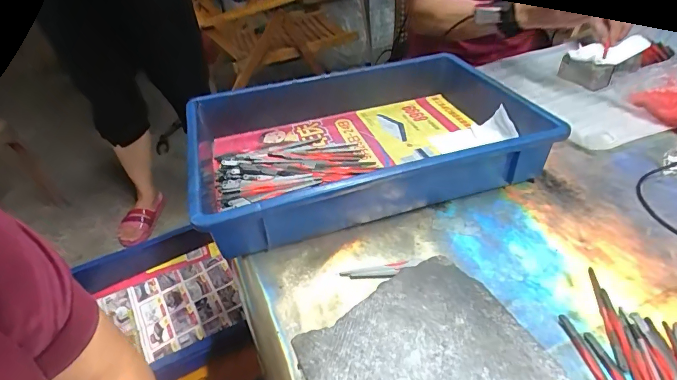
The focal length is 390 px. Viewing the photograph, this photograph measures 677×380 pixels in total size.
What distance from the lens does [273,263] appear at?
0.420m

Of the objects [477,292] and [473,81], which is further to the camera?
[473,81]

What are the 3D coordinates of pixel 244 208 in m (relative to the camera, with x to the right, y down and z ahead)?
(-0.090, 0.018, 0.376)

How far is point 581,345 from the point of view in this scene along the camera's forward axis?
0.317 meters

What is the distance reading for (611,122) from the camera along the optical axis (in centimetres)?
59.0

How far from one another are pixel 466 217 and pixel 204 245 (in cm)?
57.4

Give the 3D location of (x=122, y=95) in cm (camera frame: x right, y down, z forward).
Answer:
(-67.0, -29.2, 121.6)

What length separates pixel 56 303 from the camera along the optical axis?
0.250 metres

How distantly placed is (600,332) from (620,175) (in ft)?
0.827

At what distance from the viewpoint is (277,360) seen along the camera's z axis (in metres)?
0.348

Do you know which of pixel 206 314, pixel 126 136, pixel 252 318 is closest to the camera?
pixel 252 318

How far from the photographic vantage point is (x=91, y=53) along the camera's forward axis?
115.4 cm

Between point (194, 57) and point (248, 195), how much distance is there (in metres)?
0.936

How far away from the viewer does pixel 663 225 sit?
42.0cm

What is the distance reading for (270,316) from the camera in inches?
14.77

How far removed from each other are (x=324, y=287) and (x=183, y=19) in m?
1.098

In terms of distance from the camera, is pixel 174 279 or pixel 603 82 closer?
pixel 603 82

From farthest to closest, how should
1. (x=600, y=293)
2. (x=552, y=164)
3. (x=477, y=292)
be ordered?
(x=552, y=164) → (x=600, y=293) → (x=477, y=292)

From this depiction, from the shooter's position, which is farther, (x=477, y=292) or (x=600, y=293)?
(x=600, y=293)

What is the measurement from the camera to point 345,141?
61.7 centimetres

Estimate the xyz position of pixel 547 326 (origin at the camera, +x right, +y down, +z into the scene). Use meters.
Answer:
(0.180, 0.118, 0.337)

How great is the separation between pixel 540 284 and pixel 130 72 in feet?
4.118

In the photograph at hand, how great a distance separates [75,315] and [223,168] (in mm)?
272
